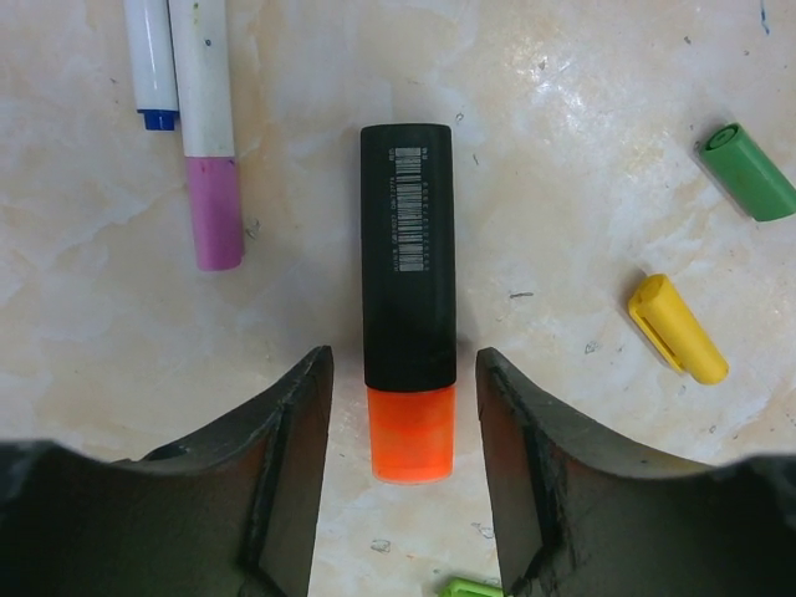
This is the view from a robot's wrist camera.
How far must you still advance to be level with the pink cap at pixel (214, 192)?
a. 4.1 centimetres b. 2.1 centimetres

b.

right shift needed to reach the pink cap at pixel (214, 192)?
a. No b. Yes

a.

